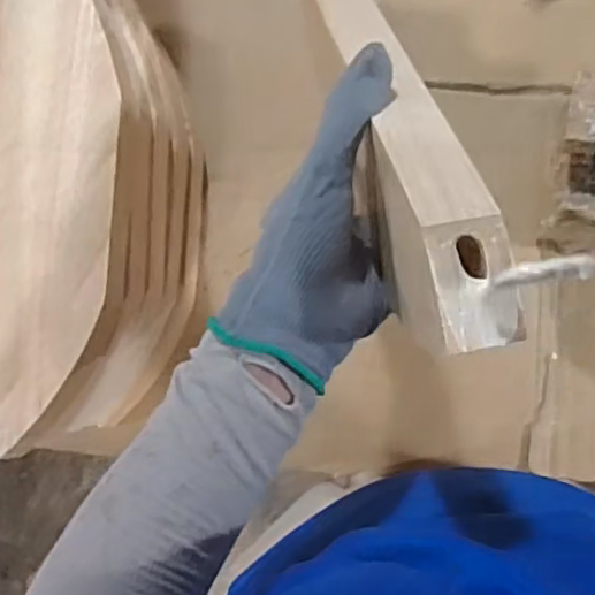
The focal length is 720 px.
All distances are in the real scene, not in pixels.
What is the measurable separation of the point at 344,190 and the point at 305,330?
0.212ft

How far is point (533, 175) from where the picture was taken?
2.011 feet

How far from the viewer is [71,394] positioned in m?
0.519

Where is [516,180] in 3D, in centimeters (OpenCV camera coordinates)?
(18.5, -9.3, 61.7)

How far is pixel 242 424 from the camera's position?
0.328 meters

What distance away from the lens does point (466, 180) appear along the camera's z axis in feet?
0.939

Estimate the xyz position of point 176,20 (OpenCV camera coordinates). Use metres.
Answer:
(-0.095, -0.220, 0.675)

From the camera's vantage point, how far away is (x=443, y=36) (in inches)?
25.32

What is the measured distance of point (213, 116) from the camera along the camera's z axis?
66.3cm

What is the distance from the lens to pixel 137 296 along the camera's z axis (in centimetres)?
54.3

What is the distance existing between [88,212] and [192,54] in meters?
0.228

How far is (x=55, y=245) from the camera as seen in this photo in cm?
50.1

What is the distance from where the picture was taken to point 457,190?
0.923 ft

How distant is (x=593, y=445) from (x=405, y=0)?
40.1 cm

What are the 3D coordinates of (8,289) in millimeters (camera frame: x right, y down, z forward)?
(-185, 1, 501)

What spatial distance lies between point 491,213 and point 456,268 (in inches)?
0.99

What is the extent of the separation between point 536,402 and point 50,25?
440 millimetres
